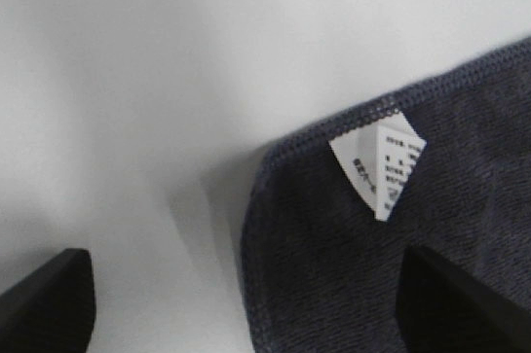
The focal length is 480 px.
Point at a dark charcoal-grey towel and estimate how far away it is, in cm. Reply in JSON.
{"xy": [479, 199], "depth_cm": 15.6}
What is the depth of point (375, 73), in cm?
14.8
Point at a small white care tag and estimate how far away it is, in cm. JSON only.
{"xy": [378, 154], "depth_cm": 14.8}
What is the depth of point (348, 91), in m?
0.146
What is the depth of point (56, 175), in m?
0.126
